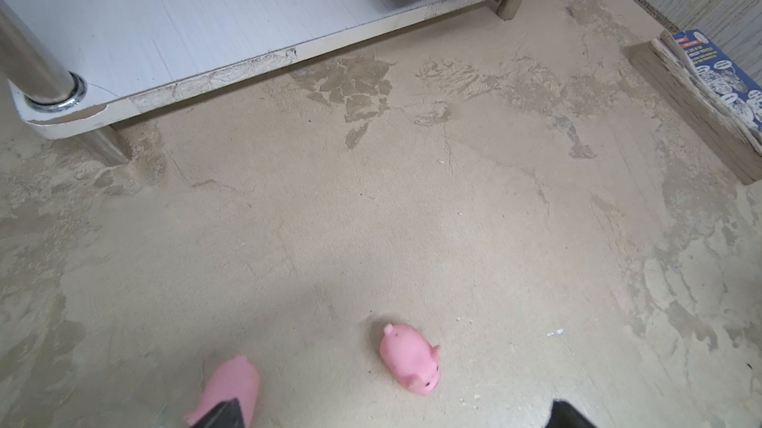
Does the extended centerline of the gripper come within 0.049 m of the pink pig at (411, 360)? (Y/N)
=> N
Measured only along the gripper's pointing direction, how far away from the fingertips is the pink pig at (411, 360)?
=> 0.084 m along the approach axis.
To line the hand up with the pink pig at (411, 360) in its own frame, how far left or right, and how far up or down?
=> The gripper should go 0.012 m right and 0.093 m down.
